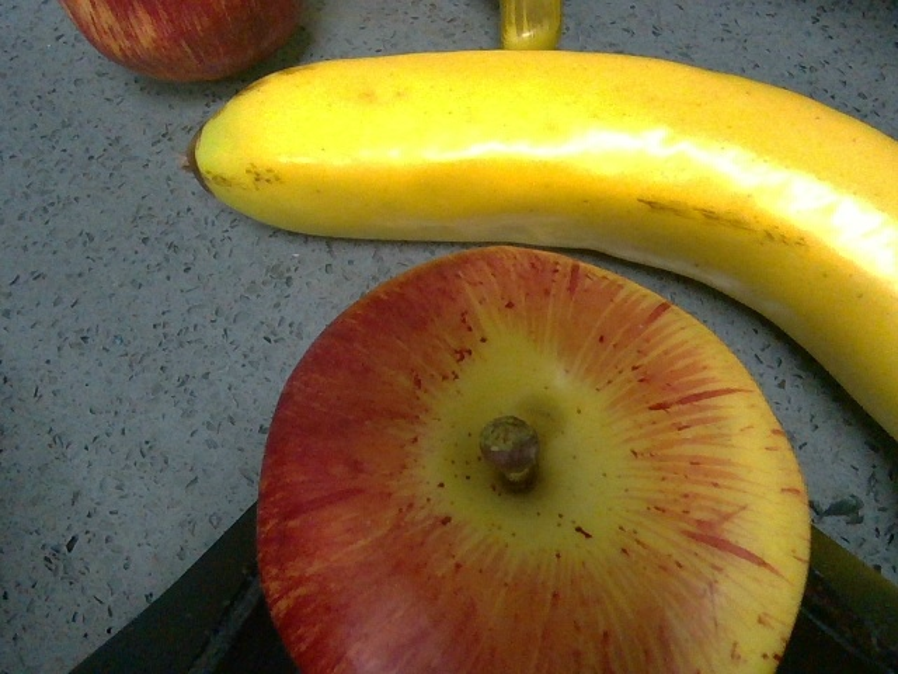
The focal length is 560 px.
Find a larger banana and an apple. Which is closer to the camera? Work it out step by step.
Larger banana: at (563, 155), depth ≈ 11.1 cm
Apple: at (533, 478), depth ≈ 6.7 cm
Depths: 6.7 < 11.1
Closer: apple
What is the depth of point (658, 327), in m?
0.071
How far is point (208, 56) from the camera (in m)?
0.149
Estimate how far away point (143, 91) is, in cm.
17.8
